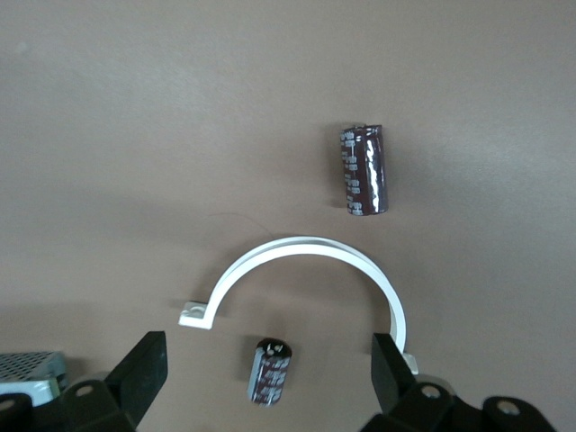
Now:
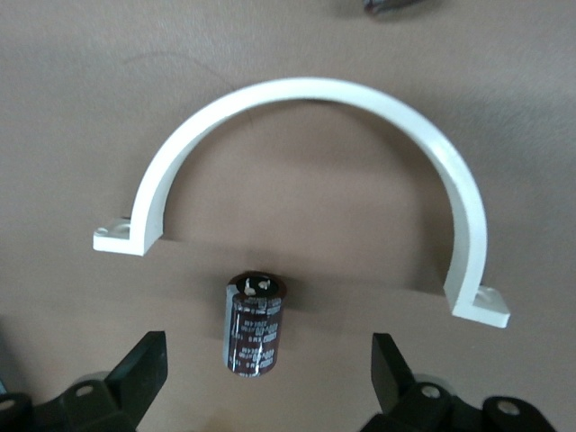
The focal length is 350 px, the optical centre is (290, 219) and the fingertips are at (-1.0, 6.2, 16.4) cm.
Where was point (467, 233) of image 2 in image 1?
[395, 324]
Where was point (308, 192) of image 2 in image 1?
[309, 297]
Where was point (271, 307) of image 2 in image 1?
[284, 363]
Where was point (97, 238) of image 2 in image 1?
[183, 316]
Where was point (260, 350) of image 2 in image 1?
[274, 389]
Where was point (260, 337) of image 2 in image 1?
[275, 381]
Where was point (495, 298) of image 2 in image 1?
[410, 361]
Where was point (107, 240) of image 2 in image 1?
[189, 319]
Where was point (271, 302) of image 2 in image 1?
[284, 360]
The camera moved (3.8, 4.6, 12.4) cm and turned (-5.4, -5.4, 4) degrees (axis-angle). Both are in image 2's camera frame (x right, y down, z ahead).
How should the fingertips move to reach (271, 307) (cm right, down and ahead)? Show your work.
Same point in image 1: (284, 363)
Lens distortion: small
With the camera's turn undone = (284, 363) rotated by (5.4, 5.4, -4) degrees = (325, 325)
Shift in x = 325 − 271 = 54 px
Pixels from centre = 325 − 290 = 35 px
Depth = (focal length × move right − pixels from centre × move ahead) ÷ shift = (350 × 3.8 − 35 × 12.4) ÷ 54 = (1330 − 434) ÷ 54 = 896 ÷ 54 = 16.6 cm
Right of the camera = (x − centre x) × depth ÷ focal length = (271 − 290) × 16.6 ÷ 350 = -0.9 cm
Down from the camera = (y − centre y) × depth ÷ focal length = (307 − 219) × 16.6 ÷ 350 = 4.2 cm
From the fingertips = (right, down, depth) − fingertips = (-0.9, 4.2, 16.6) − (-1.0, 6.2, 16.4) = (0.1, -2.0, 0.2) cm
Between the fingers? no
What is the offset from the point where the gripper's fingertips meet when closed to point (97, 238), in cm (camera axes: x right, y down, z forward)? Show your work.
Same point in image 1: (183, 316)
Lens distortion: small
With the camera's turn undone = (183, 316) rotated by (5.4, 5.4, -4) degrees = (226, 285)
Shift in x = 226 − 97 = 129 px
Pixels from centre = 226 − 290 = -64 px
Depth = (focal length × move right − pixels from centre × move ahead) ÷ shift = (350 × 3.8 − (-64) × 12.4) ÷ 129 = (1330 − (-793.6)) ÷ 129 = 2123.6 ÷ 129 = 16.5 cm
Right of the camera = (x − centre x) × depth ÷ focal length = (97 − 290) × 16.5 ÷ 350 = -9.1 cm
Down from the camera = (y − centre y) × depth ÷ focal length = (238 − 219) × 16.5 ÷ 350 = 0.9 cm
From the fingertips = (right, down, depth) − fingertips = (-9.1, 0.9, 16.5) − (-1.0, 6.2, 16.4) = (-8.1, -5.3, 0.1) cm
Between the fingers? no
